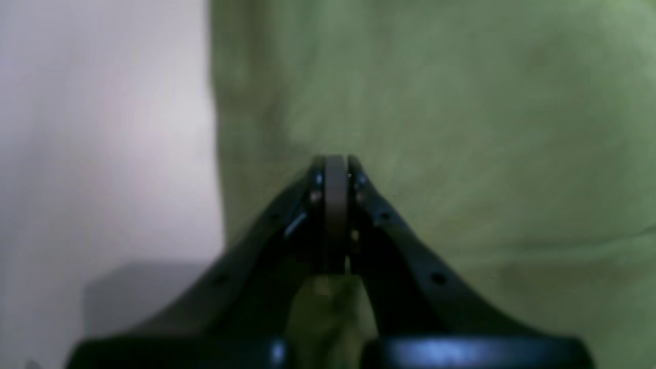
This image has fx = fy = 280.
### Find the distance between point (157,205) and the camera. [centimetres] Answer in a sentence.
Its depth is about 10.9 centimeters.

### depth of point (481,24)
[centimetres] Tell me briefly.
About 15.1 centimeters from the camera.

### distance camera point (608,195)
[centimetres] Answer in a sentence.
It's 15.1 centimeters away.

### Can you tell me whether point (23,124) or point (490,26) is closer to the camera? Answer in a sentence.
Point (23,124) is closest.

